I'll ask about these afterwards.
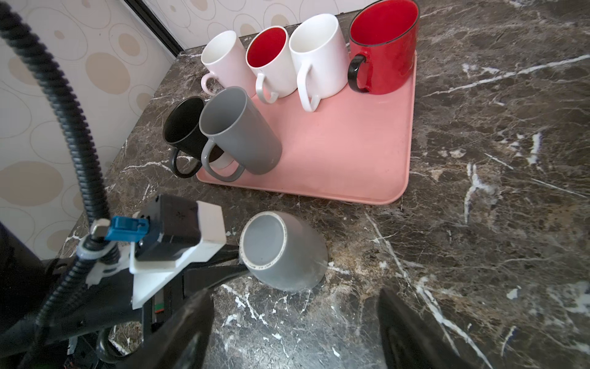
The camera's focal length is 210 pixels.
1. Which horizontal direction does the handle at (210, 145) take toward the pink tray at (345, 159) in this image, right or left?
right
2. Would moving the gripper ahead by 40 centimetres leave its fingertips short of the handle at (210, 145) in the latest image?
nope
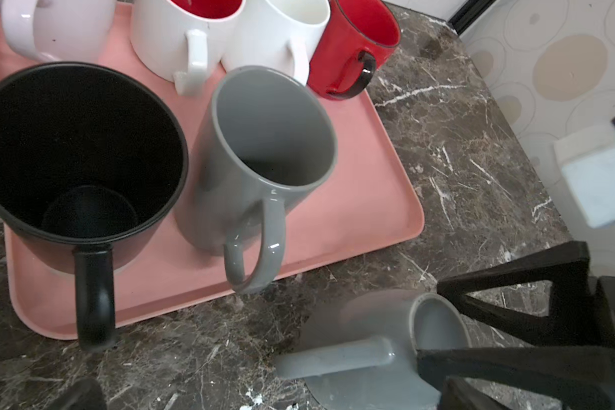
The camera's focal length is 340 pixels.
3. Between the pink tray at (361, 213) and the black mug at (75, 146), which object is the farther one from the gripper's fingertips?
the pink tray
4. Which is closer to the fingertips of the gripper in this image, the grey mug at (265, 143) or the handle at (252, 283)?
the handle
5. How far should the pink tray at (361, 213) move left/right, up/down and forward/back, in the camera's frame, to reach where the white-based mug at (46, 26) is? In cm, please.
24.2 centimetres left, 11.5 centimetres up and 13.7 centimetres back
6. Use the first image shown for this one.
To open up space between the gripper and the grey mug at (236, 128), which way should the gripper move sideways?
right
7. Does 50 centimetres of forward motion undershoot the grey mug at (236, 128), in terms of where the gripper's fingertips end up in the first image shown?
nope
